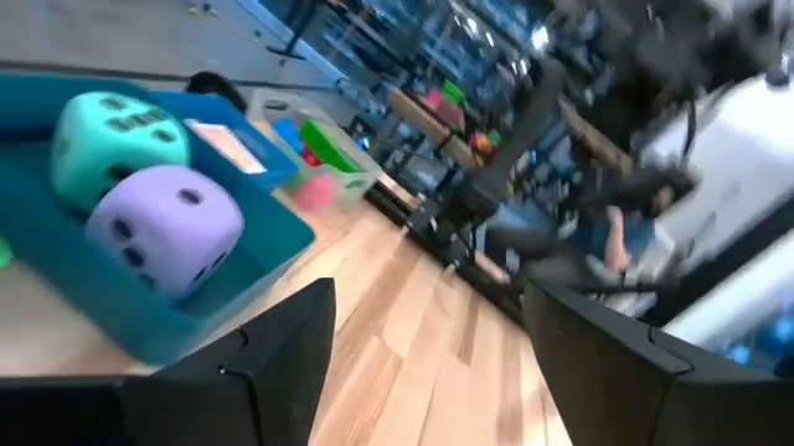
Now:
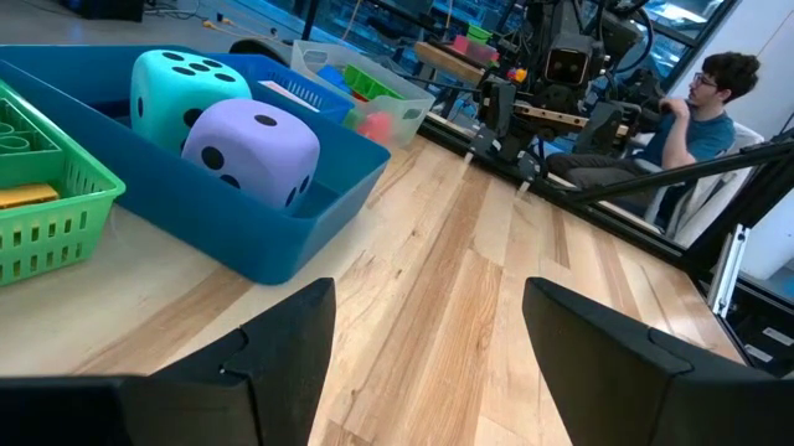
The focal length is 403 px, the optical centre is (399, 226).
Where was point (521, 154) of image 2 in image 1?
[453, 237]
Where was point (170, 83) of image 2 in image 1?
[98, 139]
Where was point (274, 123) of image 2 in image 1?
[198, 200]
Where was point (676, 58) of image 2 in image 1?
hidden
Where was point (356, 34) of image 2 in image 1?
[343, 55]
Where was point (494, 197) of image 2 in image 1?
[417, 278]
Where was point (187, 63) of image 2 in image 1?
[125, 115]
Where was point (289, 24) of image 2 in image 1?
[277, 31]
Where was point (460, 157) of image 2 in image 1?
[397, 229]
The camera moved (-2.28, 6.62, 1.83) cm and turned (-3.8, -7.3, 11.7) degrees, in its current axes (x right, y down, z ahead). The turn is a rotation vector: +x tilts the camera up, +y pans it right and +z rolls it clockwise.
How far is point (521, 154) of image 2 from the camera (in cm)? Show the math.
In image 1: (453, 237)
Lens distortion: small
Corrected for the turn = (453, 237) rotated by (3.8, 7.3, -11.7) degrees = (505, 194)
Shift in y = 194 - 154 = 40 px
Pixels from centre = 194 - 226 = -32 px
Depth = (focal length × move down - pixels from centre × move ahead) / shift = (403 × 6.62 - (-32) × 1.83) / 40 = (2667.86 - (-58.56)) / 40 = 2726.42 / 40 = 68.2 cm
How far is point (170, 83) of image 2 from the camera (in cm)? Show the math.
In image 1: (98, 139)
Lens distortion: small
Corrected for the turn = (98, 139) rotated by (3.8, 7.3, -11.7) degrees = (156, 173)
Shift in y = 173 - 83 = 90 px
Pixels from centre = 173 - 226 = -53 px
Depth = (focal length × move down - pixels from centre × move ahead) / shift = (403 × 6.62 - (-53) × 1.83) / 90 = (2667.86 - (-96.99)) / 90 = 2764.85 / 90 = 30.7 cm
